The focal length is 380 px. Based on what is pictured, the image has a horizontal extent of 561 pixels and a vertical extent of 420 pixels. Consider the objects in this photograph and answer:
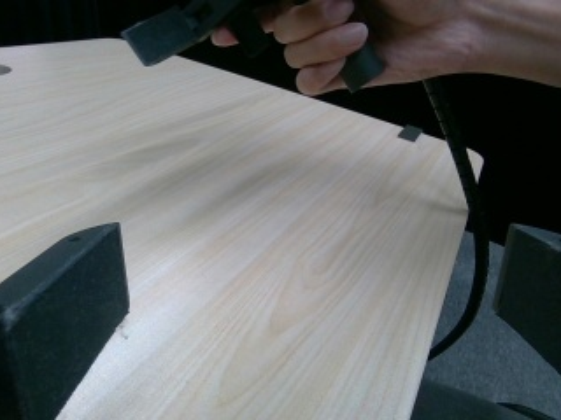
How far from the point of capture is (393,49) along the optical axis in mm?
228

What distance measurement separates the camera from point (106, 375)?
156mm

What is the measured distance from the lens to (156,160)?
311 mm

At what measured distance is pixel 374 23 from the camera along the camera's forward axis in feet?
0.761

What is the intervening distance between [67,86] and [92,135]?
0.134 m

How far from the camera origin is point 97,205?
249 millimetres

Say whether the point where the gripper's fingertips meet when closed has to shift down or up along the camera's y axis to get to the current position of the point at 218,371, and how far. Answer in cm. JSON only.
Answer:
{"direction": "down", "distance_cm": 6.3}

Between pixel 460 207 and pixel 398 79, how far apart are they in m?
0.135

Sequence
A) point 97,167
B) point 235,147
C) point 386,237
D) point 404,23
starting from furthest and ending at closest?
1. point 235,147
2. point 97,167
3. point 386,237
4. point 404,23

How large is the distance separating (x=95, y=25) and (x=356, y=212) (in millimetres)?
1576

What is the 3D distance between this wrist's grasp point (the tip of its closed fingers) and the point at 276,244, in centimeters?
13.1

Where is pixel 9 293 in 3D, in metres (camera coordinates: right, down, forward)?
(-0.043, 0.013, 0.060)

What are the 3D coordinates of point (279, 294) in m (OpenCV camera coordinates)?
(-0.001, 0.046, 0.208)

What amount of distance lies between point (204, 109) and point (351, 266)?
10.49 inches

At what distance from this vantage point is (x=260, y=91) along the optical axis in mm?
499

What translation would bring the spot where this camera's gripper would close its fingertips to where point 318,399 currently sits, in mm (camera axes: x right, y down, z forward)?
(7, 73, 47)

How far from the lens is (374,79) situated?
241 millimetres

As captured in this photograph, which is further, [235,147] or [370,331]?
[235,147]

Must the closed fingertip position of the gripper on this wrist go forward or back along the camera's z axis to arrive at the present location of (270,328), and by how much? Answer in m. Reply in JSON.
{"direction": "forward", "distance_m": 0.075}

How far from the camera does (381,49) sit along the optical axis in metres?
0.231

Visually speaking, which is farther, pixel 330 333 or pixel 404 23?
pixel 404 23

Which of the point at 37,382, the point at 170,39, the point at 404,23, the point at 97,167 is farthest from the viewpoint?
the point at 97,167

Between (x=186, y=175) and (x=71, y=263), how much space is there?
23.3 cm

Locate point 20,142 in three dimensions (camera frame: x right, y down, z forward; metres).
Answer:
(-0.210, -0.054, 0.302)

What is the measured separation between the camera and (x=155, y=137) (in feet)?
1.131

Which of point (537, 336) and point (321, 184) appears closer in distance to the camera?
point (537, 336)

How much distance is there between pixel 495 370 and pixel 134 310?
1063 millimetres
